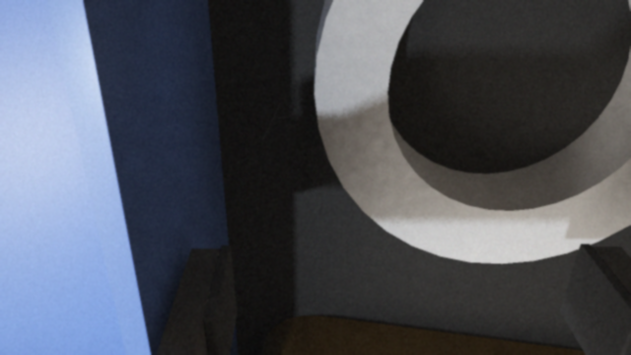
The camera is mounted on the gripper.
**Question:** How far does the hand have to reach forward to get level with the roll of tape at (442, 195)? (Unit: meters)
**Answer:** Approx. 0.029 m

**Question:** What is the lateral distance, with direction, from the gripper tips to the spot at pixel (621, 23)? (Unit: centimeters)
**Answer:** 6.9 cm to the right

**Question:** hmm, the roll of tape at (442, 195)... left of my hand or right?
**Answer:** Right

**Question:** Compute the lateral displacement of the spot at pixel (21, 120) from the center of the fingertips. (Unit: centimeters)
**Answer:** 11.4 cm to the left

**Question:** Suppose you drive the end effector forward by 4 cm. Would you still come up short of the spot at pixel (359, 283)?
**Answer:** Yep

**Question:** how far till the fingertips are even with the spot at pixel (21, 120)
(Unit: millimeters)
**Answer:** Approx. 52 mm

